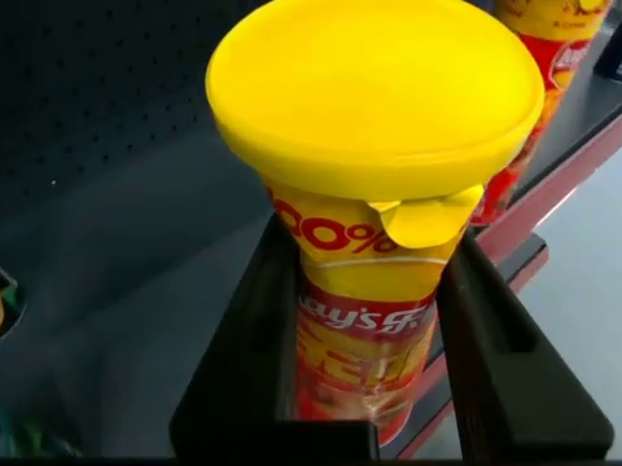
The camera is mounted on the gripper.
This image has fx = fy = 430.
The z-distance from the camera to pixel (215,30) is 42.7 centimeters.
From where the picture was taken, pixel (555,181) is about 42.1 centimeters away.
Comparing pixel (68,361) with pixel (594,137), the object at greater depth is pixel (594,137).
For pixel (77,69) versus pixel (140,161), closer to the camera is pixel (77,69).
